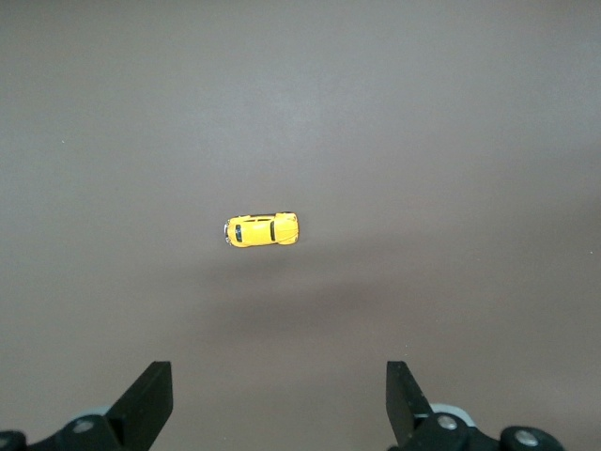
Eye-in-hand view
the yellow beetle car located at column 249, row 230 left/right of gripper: Left
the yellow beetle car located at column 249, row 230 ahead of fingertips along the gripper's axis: 14.6 inches
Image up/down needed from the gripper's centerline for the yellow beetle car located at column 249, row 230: Up
